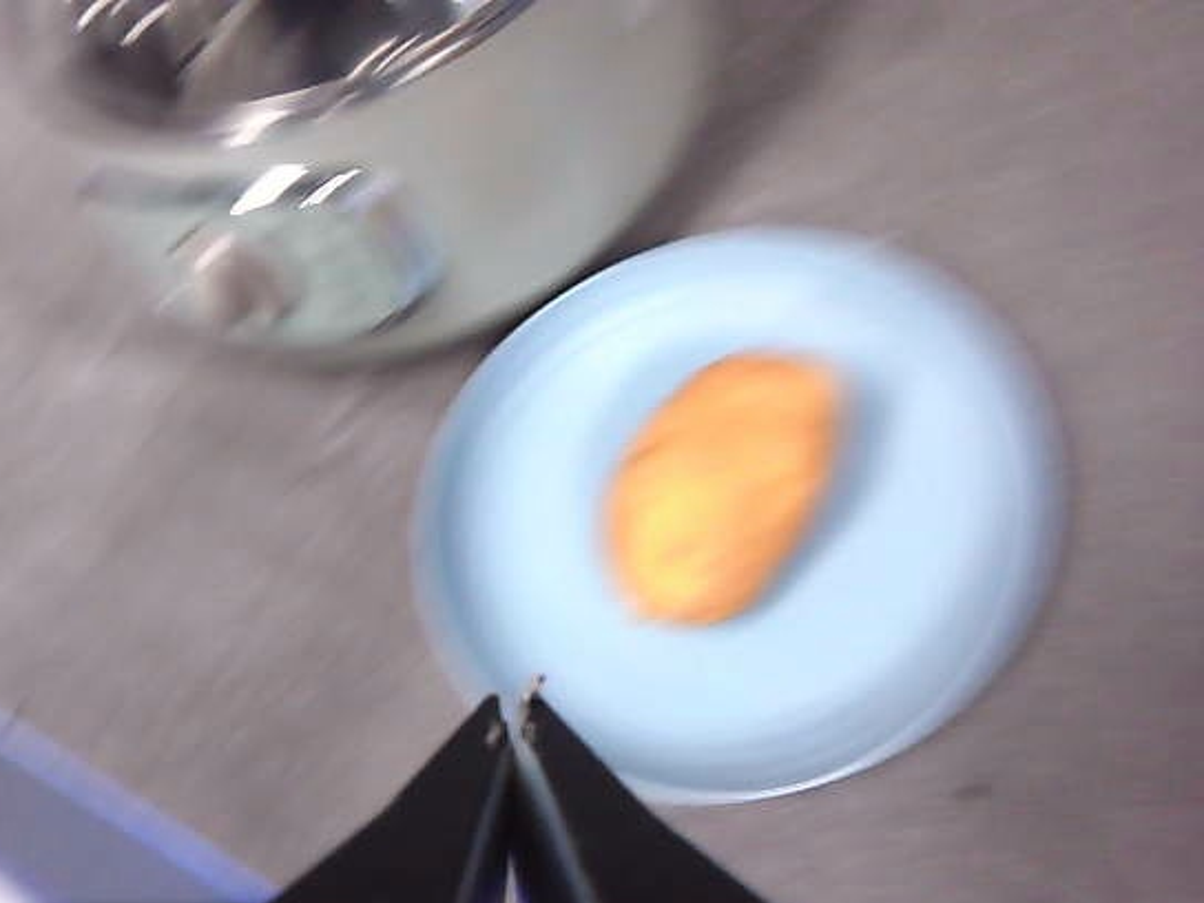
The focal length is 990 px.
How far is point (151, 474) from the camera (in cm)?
42.4
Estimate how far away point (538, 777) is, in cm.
10.4
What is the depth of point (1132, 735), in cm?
29.2
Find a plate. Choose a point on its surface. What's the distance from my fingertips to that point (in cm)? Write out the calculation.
Where the fingertips would meet: at (512, 720), depth ≈ 13.4 cm
Plate: at (895, 642), depth ≈ 31.6 cm
Forward = object depth − fingertip depth = 31.6 − 13.4 = 18.2 cm
Right of the fingertips ≈ 12.1 cm
Down from the fingertips ≈ 1.1 cm
Straight-line distance = √(forward² + right² + down²) = √(18.2² + 12.1² + 1.1²) = 21.9 cm
